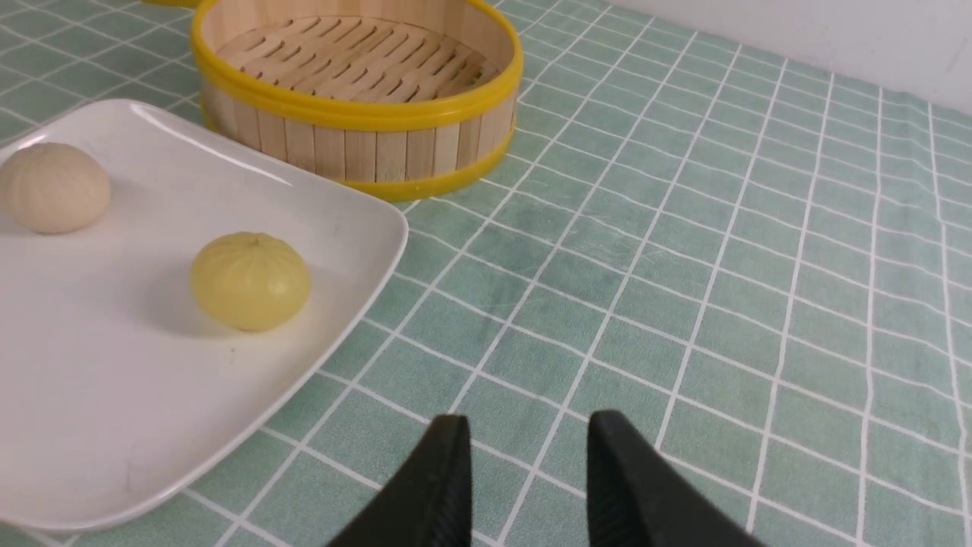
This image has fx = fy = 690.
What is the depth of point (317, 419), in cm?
31.9
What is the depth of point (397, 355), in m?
0.354
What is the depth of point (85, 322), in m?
0.337
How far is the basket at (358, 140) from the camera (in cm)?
44.8
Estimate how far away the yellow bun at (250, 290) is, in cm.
33.1
